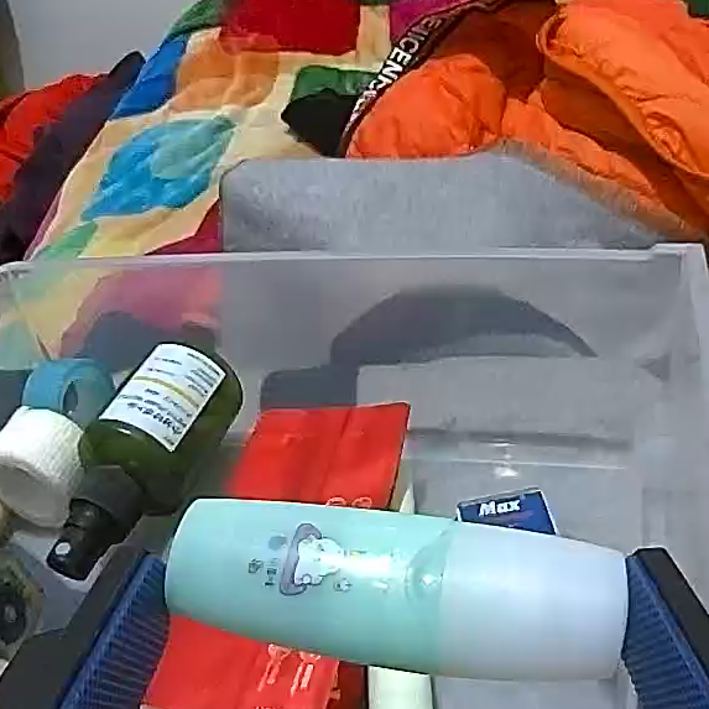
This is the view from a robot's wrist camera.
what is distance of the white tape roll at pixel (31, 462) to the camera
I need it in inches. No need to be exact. 9 in, roughly.
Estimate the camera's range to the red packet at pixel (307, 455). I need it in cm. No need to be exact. 23 cm.
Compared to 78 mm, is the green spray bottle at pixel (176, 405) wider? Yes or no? No.
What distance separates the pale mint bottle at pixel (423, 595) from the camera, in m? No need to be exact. The pale mint bottle at pixel (423, 595) sits about 0.11 m away.
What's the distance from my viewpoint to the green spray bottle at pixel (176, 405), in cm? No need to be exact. Roughly 24 cm from the viewpoint.
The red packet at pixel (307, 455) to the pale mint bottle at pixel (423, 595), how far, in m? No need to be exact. Approximately 0.13 m.
